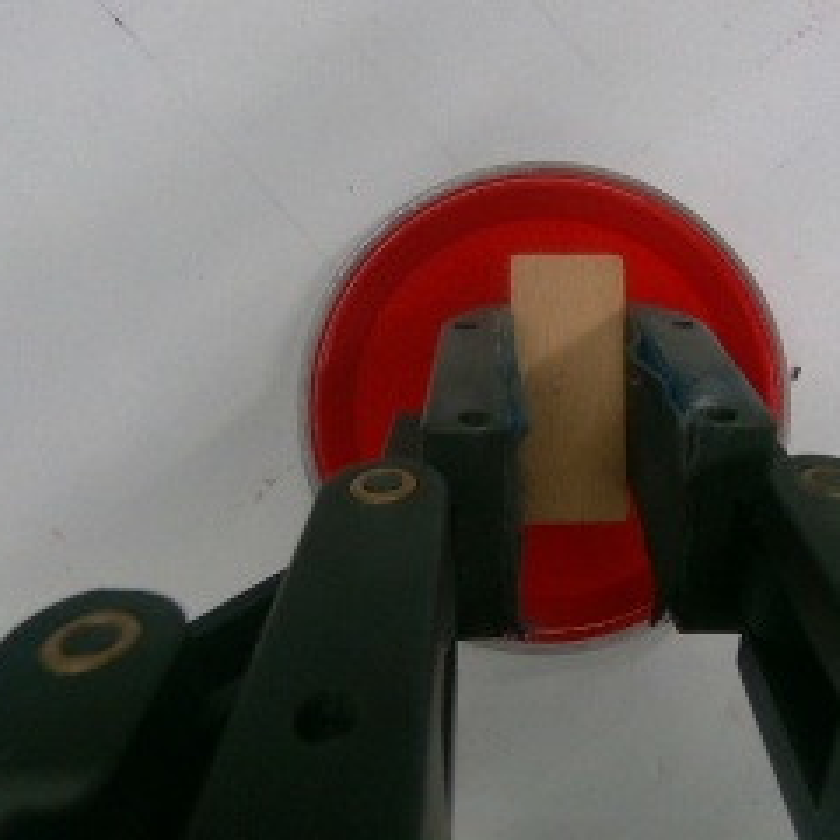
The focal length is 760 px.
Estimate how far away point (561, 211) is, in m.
0.123
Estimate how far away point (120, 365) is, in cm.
13.6
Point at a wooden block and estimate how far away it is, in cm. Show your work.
Pixel: (568, 288)
Endpoints: (568, 257), (568, 519)
Apparent span = 519 - 257 = 262 px
True span ~ 3.6 cm
Depth = focal length * true span / apparent span = 760 * 3.6 / 262 = 10.4 cm
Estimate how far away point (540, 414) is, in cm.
10.5
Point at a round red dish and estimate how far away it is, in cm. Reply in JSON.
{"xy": [428, 271], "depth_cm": 12.4}
